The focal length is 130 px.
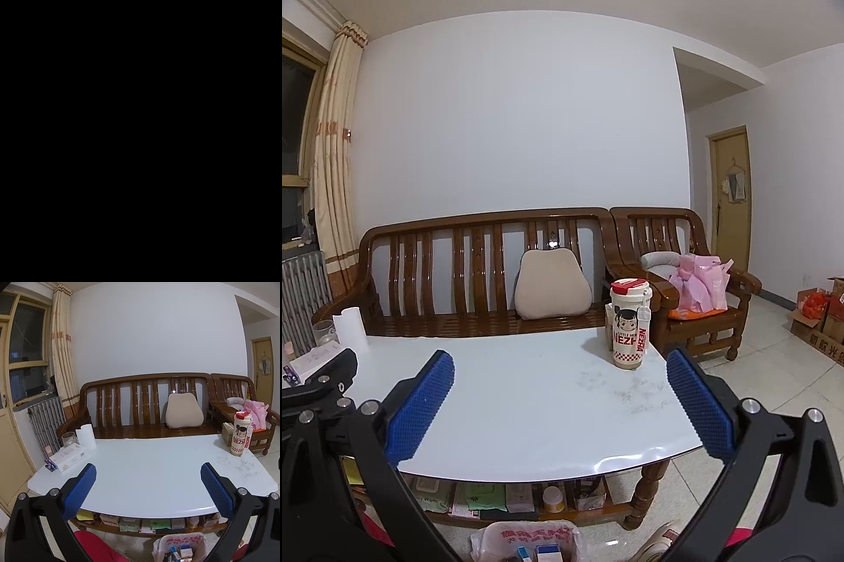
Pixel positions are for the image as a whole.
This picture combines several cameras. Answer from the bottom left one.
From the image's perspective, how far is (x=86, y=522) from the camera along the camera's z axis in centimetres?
53.5

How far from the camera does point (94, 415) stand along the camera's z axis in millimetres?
1677

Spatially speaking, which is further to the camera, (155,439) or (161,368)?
(161,368)

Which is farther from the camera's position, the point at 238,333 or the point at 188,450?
the point at 238,333

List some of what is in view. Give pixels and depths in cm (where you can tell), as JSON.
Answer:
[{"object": "cushion", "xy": [184, 411], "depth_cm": 131.9}, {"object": "curtained window", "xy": [26, 353]}, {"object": "bin", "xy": [179, 548]}, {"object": "wooden bench", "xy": [147, 407], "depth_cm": 150.7}, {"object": "table", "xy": [149, 467], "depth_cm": 50.8}]

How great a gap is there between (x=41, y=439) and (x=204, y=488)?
4.495ft

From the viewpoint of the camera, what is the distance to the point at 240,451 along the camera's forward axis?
445 mm

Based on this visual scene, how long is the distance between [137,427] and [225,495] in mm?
1440

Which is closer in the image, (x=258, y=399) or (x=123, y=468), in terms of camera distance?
(x=123, y=468)

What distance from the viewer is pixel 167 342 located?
1.341 meters

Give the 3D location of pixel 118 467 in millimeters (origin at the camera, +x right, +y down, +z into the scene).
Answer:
(-94, 190, 526)

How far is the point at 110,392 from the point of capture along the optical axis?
159.4 cm

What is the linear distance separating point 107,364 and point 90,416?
0.705 m

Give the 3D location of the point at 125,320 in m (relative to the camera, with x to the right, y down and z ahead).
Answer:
(-0.194, -1.261, 1.274)

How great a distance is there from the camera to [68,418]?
1.386m

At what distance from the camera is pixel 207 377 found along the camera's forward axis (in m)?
1.351

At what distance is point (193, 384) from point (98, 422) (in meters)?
1.260

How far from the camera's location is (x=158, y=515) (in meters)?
0.301
